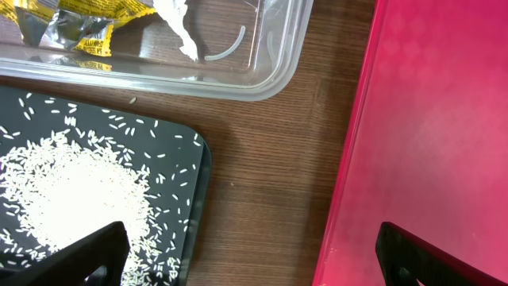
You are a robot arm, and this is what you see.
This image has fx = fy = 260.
Along the approach vector, what's the offset from the TCP to the red tray at pixel <422, 179>? Reply in plain English. -> Something like 13.1 centimeters.
how far away is the white tissue at pixel <175, 16> from the camera in this shot
Reply in plain English. -> 18.1 centimeters from the camera.
Aligning with the white tissue at pixel <175, 16>. Lateral correction? Vertical correction? Reply in plain English. -> Jog 5.5 centimeters left and 7.4 centimeters up.
The red tray at pixel <422, 179> left of the gripper? -> No
From the wrist camera view, how far is the black tray at pixel <186, 150> from the fingertips? Reply in plain English. -> Distance is 13.3 centimeters.
